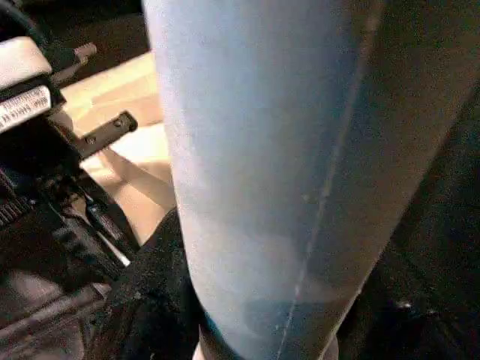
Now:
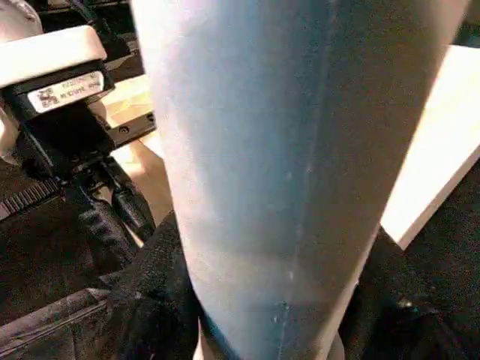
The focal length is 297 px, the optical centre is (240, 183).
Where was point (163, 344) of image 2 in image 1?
on the gripper
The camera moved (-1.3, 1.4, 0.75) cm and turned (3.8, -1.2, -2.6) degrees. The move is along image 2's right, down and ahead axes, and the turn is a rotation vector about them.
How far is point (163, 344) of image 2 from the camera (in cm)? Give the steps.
Same point in image 1: it moves with the camera, so can't triangulate
Depth by eye ≈ 6.4 cm
